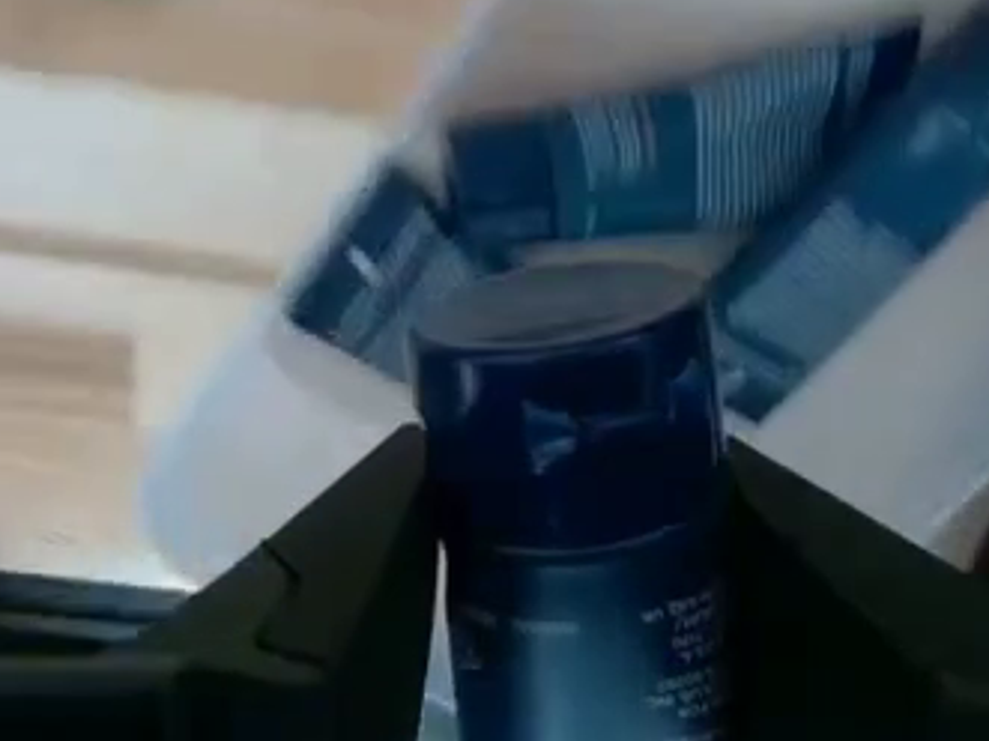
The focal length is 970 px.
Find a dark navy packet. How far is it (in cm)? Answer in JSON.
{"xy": [569, 521], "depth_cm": 8.0}
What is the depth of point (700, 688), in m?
0.083
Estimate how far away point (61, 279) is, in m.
0.225
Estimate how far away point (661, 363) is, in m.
0.080
